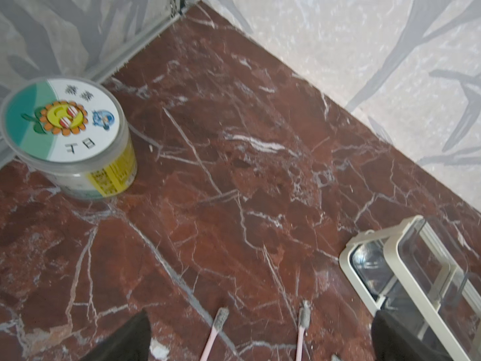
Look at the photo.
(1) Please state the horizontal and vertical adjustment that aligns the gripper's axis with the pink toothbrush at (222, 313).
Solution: Move the gripper 4.2 cm to the left and 13.6 cm down.
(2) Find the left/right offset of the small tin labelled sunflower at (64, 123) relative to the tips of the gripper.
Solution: My estimate is 16.0 cm to the left.
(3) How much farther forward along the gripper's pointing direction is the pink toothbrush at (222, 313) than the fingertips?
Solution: Something like 10.7 cm.
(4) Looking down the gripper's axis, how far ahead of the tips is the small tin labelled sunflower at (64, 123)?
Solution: About 12.5 cm along the axis.
